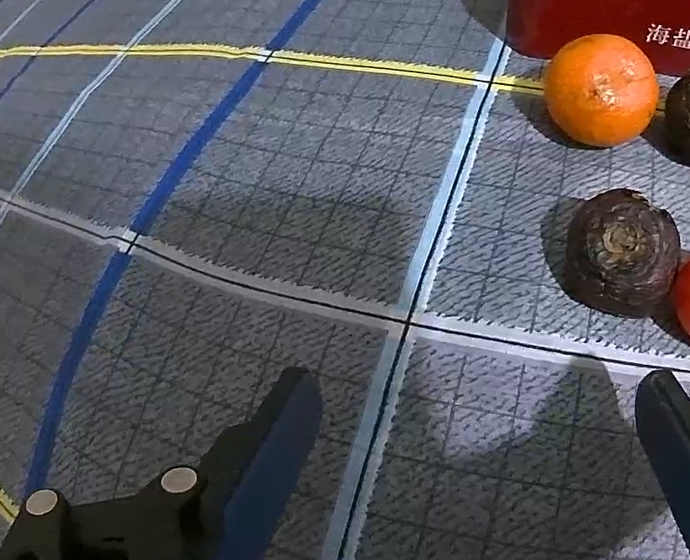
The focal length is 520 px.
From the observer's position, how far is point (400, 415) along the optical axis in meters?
0.135

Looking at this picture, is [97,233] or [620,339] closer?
[620,339]

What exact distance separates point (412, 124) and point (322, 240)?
0.190 feet

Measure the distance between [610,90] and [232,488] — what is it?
151 millimetres

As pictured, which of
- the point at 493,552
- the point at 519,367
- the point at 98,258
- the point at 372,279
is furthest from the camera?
the point at 98,258

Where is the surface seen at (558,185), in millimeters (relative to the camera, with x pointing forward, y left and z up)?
(160, -70, 31)

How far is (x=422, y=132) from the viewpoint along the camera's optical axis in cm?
18.2

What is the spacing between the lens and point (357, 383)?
14.2 centimetres

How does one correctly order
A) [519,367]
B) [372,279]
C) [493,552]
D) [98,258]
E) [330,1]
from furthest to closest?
[330,1] → [98,258] → [372,279] → [519,367] → [493,552]

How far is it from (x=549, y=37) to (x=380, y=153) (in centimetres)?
8.6

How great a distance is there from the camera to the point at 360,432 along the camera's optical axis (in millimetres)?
135

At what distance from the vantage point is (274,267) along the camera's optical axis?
0.166m

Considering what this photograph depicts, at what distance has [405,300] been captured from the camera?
0.496 ft

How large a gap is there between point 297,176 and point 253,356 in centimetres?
6.8

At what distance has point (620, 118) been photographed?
0.143 meters

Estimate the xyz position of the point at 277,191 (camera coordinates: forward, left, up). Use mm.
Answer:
(182, 25, 31)

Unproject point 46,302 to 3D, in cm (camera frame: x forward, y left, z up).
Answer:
(18.0, 11.9, -1.1)

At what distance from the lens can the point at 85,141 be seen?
22.4 cm

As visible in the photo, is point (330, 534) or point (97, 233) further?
point (97, 233)

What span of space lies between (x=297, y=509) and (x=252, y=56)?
194mm

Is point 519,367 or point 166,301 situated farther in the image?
point 166,301

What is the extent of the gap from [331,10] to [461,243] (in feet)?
0.509

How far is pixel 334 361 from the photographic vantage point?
0.147m
